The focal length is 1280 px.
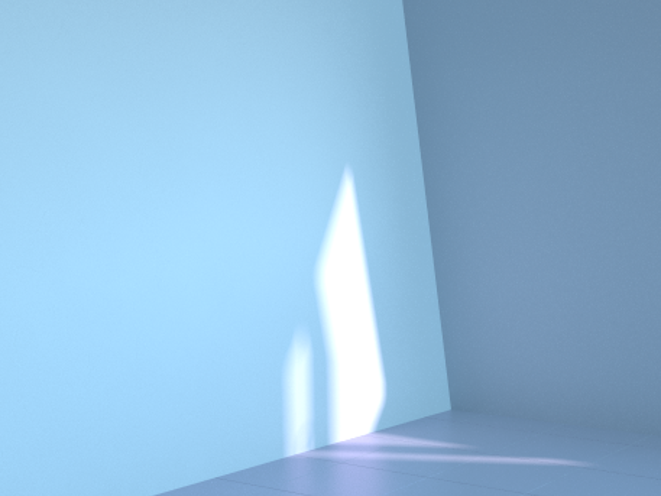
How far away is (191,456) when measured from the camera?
4.08 meters

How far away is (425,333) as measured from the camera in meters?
5.11

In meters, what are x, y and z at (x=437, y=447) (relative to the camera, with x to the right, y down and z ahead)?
(0.38, 0.71, 4.54)

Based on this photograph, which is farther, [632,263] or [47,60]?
[632,263]

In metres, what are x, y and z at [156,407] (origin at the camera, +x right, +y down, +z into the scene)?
(-0.54, 0.49, 3.96)

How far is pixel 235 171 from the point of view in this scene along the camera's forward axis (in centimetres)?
429

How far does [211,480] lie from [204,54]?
54.8 inches

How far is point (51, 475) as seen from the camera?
365 centimetres

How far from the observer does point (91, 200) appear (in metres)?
3.77

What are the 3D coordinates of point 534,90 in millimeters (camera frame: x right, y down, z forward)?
(766, -590, 4878)

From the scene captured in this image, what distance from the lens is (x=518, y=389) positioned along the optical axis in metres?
5.01

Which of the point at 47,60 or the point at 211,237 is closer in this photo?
the point at 47,60

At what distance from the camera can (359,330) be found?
15.6 feet

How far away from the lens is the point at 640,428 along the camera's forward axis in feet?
15.5

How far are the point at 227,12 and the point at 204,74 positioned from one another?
10.3 inches

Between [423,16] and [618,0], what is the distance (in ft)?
2.71

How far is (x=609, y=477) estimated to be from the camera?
161 inches

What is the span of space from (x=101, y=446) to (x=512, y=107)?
212cm

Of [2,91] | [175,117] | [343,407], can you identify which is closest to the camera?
[2,91]

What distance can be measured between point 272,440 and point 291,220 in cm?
77

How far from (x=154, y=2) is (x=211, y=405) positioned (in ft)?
4.24

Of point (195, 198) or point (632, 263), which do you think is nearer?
point (195, 198)

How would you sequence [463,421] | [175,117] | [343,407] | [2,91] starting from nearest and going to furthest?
[2,91], [175,117], [343,407], [463,421]
